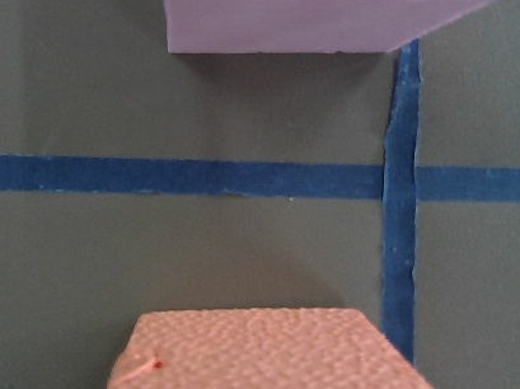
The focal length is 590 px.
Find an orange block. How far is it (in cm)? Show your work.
Pixel: (220, 380)
Edges: (109, 380), (425, 380)
Size in pixels = 425 - 109 = 316 px
True size ≈ 6.0 cm
Distance from the camera = focal length · true size / size in pixels = 590 · 6.0 / 316 = 11.2 cm
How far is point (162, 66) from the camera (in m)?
0.165
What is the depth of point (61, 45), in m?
0.163
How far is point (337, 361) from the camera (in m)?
0.121
